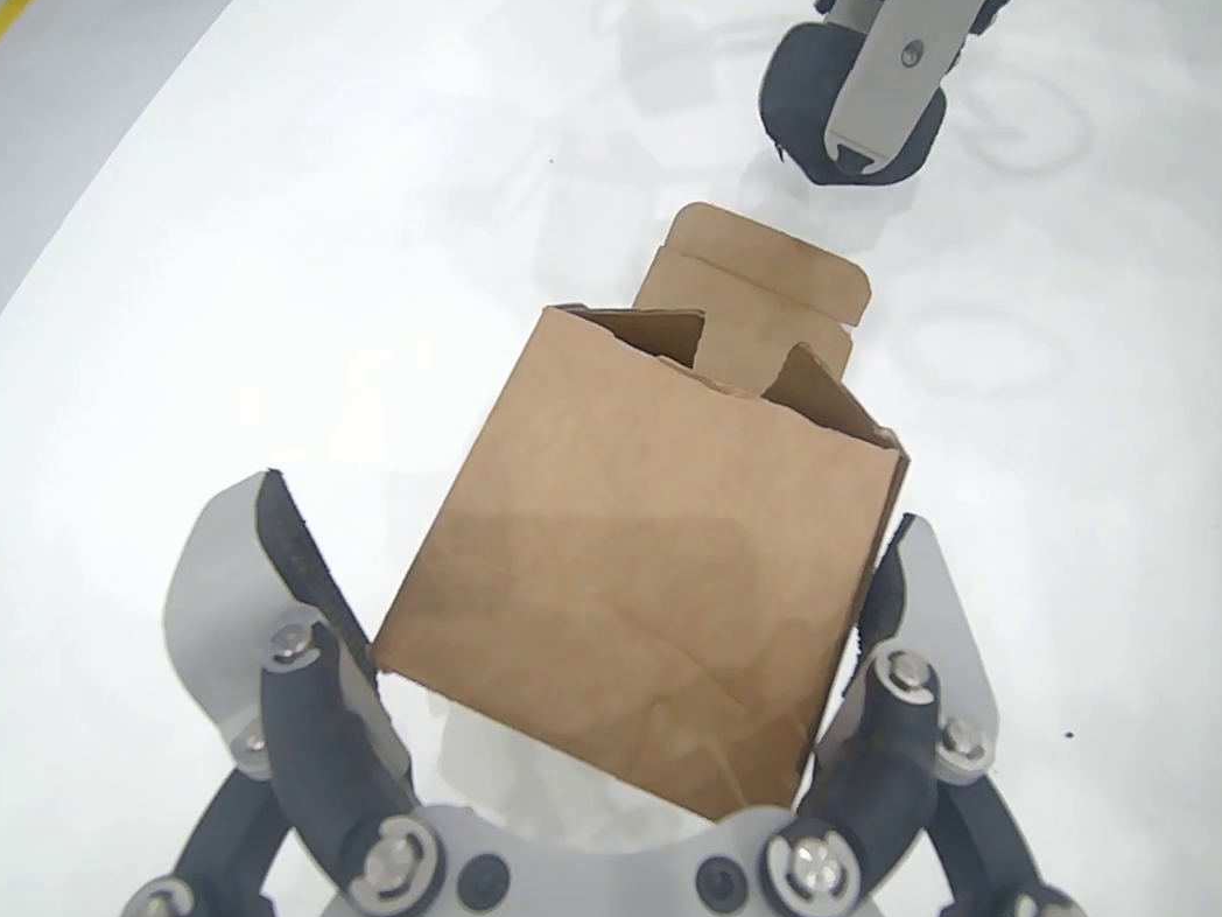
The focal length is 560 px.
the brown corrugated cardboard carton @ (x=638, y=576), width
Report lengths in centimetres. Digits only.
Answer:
7.8
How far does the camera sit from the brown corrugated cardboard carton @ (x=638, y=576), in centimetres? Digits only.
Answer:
9.9
